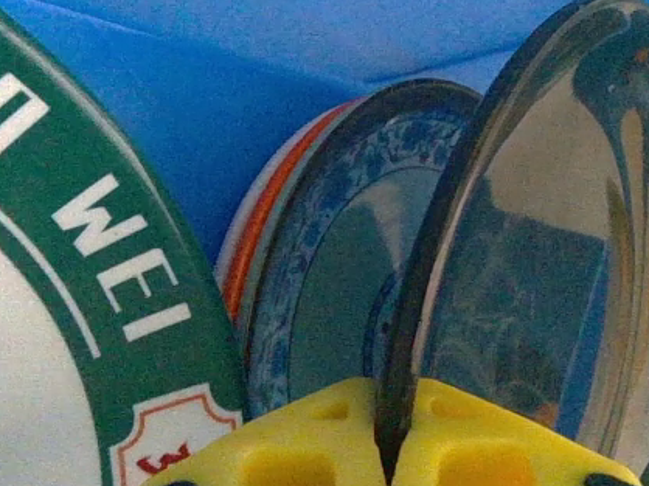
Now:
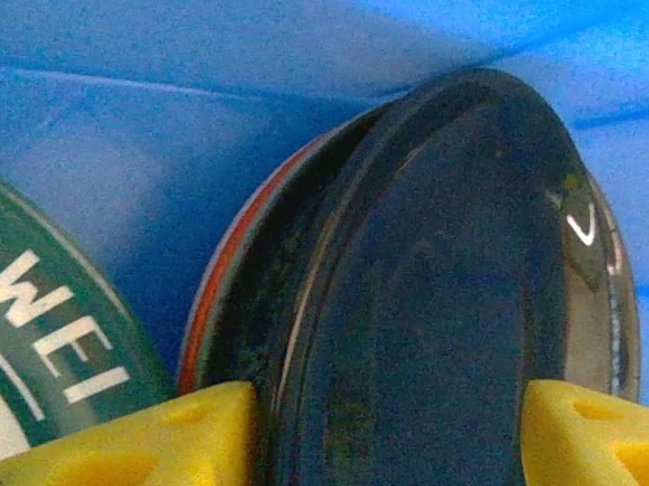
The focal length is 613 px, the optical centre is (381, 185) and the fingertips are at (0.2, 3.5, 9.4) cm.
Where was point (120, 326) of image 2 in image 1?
[188, 262]
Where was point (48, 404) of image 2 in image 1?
[106, 340]
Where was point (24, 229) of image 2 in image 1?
[106, 151]
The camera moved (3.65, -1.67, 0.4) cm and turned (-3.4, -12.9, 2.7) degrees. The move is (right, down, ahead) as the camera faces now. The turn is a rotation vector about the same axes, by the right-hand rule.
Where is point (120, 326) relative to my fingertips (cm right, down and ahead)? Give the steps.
Same point in image 1: (188, 262)
Lens distortion: small
Without the rotation = (188, 262) rotated by (3.4, 12.9, -2.7) degrees = (335, 228)
Shift in x = 335 − 120 = 215 px
Pixels from centre = 335 − 381 = -46 px
Depth = (focal length × move right − pixels from centre × move ahead) / shift = (613 × 3.65 − (-46) × 0.4) / 215 = (2237.45 − (-18.4)) / 215 = 2255.85 / 215 = 10.5 cm
Right of the camera = (x − centre x) × depth / focal length = (120 − 381) × 10.5 / 613 = -4.5 cm
Down from the camera = (y − centre y) × depth / focal length = (326 − 185) × 10.5 / 613 = 2.4 cm
From the fingertips = (right, down, depth) − fingertips = (-4.5, 2.4, 10.5) − (0.2, 3.5, 9.4) = (-4.7, -1.1, 1.1) cm
Between the fingers? maybe
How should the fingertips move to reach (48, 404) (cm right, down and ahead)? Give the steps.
Same point in image 1: (106, 340)
Lens distortion: small
Without the rotation = (106, 340) rotated by (3.4, 12.9, -2.7) degrees = (267, 301)
Shift in x = 267 − 48 = 219 px
Pixels from centre = 267 − 381 = -114 px
Depth = (focal length × move right − pixels from centre × move ahead) / shift = (613 × 3.65 − (-114) × 0.4) / 219 = (2237.45 − (-45.6)) / 219 = 2283.05 / 219 = 10.4 cm
Right of the camera = (x − centre x) × depth / focal length = (48 − 381) × 10.4 / 613 = -5.6 cm
Down from the camera = (y − centre y) × depth / focal length = (404 − 185) × 10.4 / 613 = 3.7 cm
From the fingertips = (right, down, depth) − fingertips = (-5.6, 3.7, 10.4) − (0.2, 3.5, 9.4) = (-5.8, 0.2, 1.0) cm
Between the fingers? no
